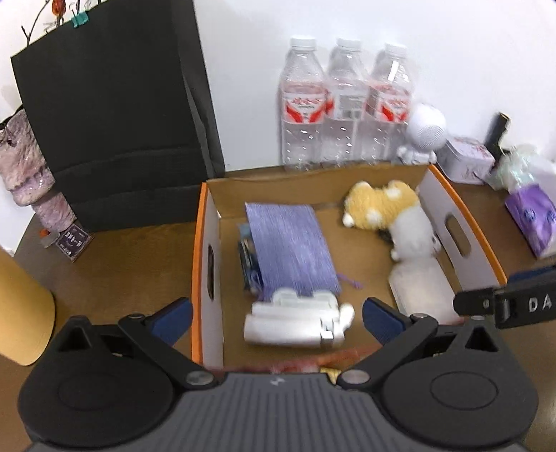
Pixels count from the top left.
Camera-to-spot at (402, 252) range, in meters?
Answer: 0.302 m
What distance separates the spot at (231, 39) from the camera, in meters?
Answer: 0.302 m
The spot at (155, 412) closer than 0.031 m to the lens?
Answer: no
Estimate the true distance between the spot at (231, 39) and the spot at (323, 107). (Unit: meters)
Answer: 0.164 m
